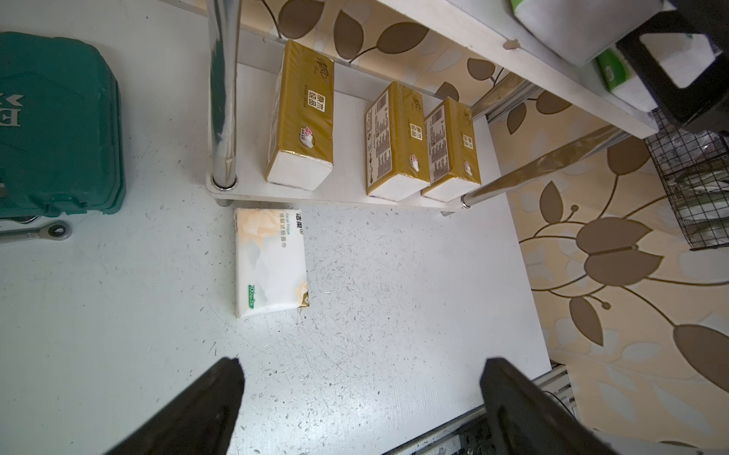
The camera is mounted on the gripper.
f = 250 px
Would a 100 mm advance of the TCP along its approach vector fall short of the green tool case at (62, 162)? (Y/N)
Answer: Y
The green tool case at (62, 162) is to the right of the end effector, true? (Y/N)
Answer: N
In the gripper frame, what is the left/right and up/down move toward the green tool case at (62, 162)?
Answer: left 311 mm; up 25 mm
